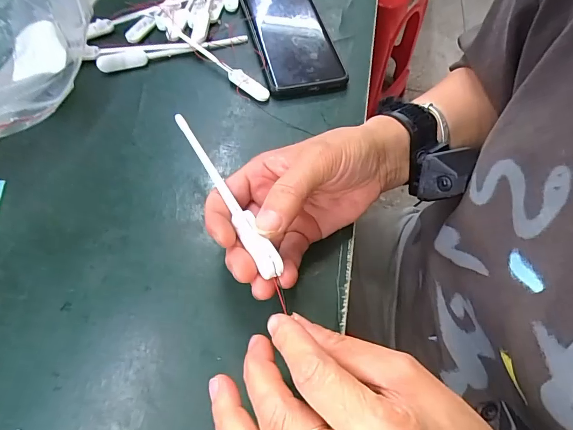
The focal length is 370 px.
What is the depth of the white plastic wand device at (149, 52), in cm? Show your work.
Edges: (96, 56), (245, 42)
True size ≈ 14.7 cm
Size in the image = √((245 − 96)² + (56 − 42)²) = 150 px
Depth = focal length × true size ÷ size in the image = 370 × 14.7 ÷ 150 = 36.3 cm
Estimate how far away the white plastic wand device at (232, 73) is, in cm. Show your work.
Edges: (163, 21), (269, 97)
True size ≈ 12.5 cm
Size in the image = √((269 − 163)² + (97 − 21)²) = 130 px
Depth = focal length × true size ÷ size in the image = 370 × 12.5 ÷ 130 = 35.6 cm
